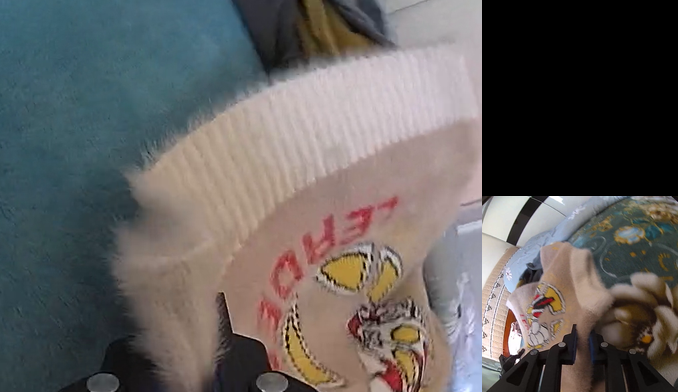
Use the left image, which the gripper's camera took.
Seen from the camera, point [190, 374] lies at a depth of 3.4 in.
The Euclidean distance from point [79, 35] to point [190, 374] measures 6.2 in.
Of point [53, 81] and point [120, 7], the more distant from the viewpoint is point [120, 7].
Checking point [433, 15] against point [79, 35], the farther from the camera turns out to be point [433, 15].
Point [244, 56] appears at a camera distance of 13.0 in.
In this image, the depth of point [67, 328] is roughly 5.1 in.
